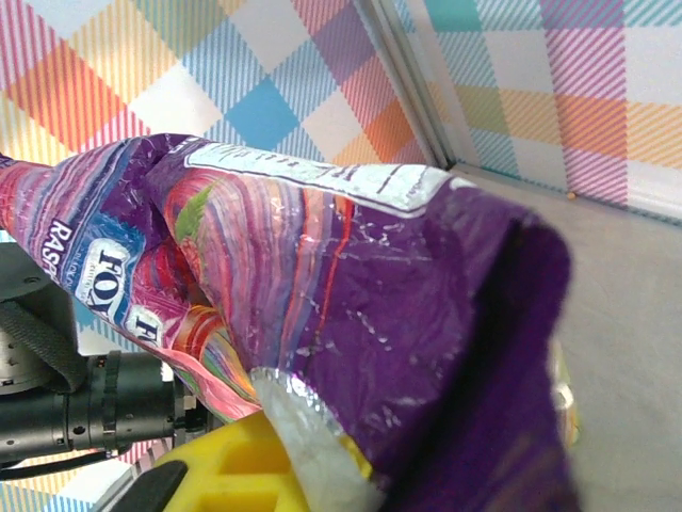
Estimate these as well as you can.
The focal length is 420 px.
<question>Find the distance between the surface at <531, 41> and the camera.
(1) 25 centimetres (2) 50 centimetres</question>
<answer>(2) 50 centimetres</answer>
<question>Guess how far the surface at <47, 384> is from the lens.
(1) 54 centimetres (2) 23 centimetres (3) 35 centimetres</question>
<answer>(2) 23 centimetres</answer>
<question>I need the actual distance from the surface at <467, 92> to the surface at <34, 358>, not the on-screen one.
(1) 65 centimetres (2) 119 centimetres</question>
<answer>(1) 65 centimetres</answer>
